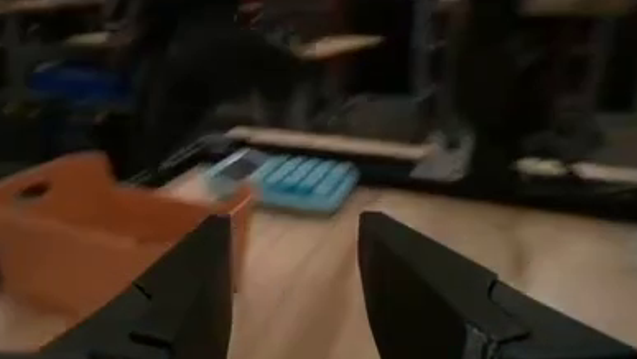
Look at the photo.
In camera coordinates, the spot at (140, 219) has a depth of 48 cm.
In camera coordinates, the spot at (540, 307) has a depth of 7 cm.
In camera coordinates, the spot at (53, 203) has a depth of 46 cm.
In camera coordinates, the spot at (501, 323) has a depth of 7 cm.
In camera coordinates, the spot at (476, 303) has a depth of 7 cm.
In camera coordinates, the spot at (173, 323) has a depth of 6 cm.
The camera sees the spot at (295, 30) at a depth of 314 cm.
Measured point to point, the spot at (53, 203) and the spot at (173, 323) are 45 cm apart.
